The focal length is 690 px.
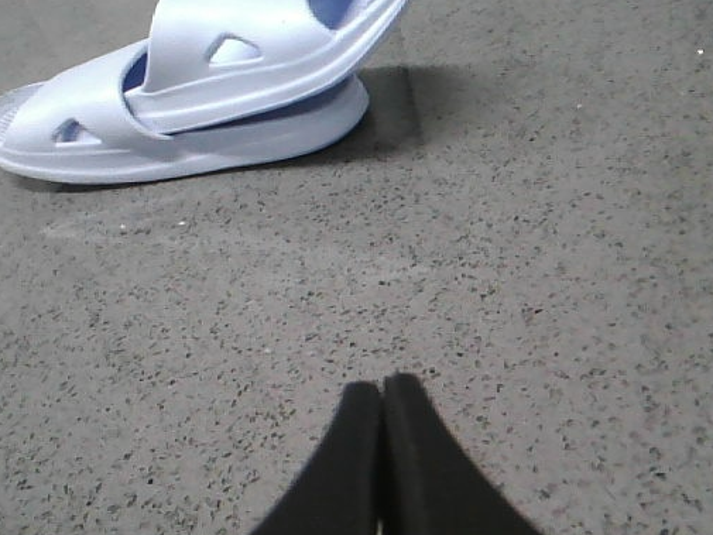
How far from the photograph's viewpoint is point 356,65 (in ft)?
1.039

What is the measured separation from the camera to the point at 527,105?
1.208 feet

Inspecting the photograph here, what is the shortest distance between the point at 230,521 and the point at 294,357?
0.067m

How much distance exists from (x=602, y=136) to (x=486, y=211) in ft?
0.243

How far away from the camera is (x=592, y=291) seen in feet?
0.855

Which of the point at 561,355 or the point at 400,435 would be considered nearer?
the point at 400,435

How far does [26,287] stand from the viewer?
1.179 feet

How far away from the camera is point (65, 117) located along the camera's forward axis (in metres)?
0.388

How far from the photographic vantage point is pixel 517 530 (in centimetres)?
7.2

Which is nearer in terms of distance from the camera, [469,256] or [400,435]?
[400,435]

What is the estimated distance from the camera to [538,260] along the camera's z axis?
280 mm

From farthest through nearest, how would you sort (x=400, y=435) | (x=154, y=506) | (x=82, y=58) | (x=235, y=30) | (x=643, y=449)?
(x=82, y=58)
(x=235, y=30)
(x=154, y=506)
(x=643, y=449)
(x=400, y=435)

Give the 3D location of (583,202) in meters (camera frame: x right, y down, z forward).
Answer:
(0.100, -0.028, 0.299)

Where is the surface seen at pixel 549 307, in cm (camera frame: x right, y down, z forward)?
(7.3, 1.5, 26.0)

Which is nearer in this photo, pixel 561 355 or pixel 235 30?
pixel 561 355

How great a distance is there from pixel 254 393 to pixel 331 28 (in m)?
0.167

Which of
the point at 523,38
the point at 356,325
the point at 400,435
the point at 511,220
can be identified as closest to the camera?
the point at 400,435

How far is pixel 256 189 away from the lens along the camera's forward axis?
374 mm

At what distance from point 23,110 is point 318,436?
11.06 inches

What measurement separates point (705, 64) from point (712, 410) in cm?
21.8

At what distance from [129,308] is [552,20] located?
310 millimetres

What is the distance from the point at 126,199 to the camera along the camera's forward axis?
0.400 m

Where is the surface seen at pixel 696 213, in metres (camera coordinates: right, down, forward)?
(0.138, -0.022, 0.277)
